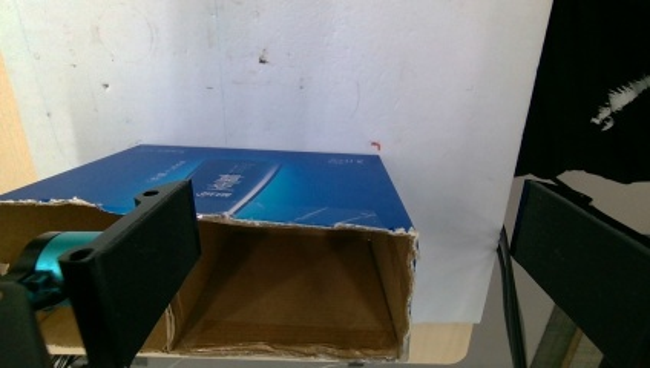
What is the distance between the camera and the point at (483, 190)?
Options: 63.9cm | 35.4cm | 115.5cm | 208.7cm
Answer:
35.4cm
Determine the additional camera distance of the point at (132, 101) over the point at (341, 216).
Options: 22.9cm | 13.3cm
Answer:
13.3cm
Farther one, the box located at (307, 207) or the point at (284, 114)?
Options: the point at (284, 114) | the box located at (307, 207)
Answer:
the point at (284, 114)
